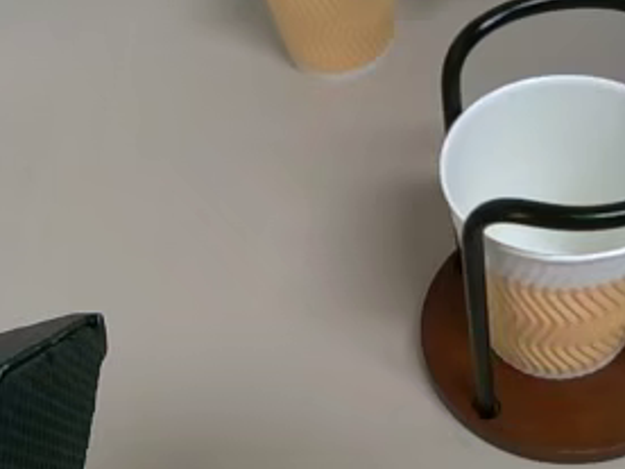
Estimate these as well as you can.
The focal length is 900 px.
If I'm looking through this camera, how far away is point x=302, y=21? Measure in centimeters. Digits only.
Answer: 41.0
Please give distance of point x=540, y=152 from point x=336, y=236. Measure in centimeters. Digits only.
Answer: 10.7
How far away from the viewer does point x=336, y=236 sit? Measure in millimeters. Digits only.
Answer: 377
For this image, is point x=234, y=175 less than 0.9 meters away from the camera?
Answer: Yes.
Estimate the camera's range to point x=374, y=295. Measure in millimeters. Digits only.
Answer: 356
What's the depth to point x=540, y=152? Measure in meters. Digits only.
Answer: 0.296
